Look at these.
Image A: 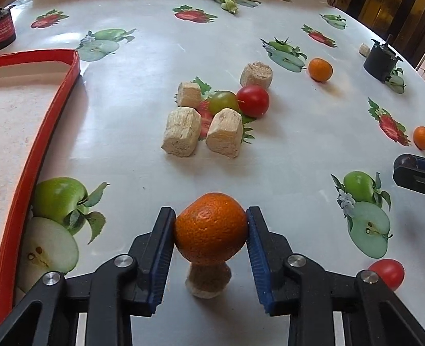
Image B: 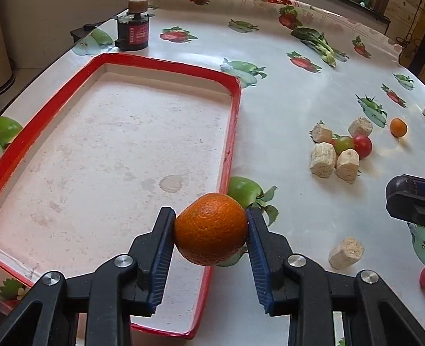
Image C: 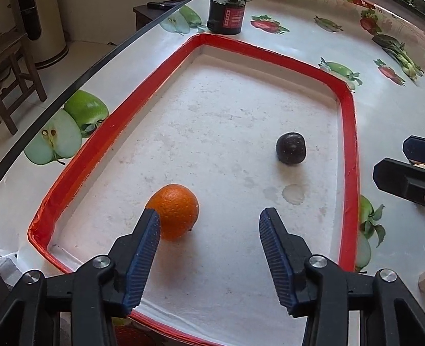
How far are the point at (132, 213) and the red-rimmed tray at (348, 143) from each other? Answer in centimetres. around 20.6 cm
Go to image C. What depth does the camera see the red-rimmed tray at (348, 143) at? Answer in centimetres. around 21.7 cm
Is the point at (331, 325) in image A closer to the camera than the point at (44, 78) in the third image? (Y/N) Y
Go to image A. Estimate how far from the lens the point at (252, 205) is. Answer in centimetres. around 18.4 cm
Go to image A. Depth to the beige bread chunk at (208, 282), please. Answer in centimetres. around 12.3 cm
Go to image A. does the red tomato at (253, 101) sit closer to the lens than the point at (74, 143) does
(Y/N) N
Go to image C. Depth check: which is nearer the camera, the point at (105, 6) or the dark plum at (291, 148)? the dark plum at (291, 148)
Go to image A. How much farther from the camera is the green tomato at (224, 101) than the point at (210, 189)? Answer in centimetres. around 3.0 cm
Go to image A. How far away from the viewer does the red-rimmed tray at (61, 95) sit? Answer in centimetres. around 17.9 cm
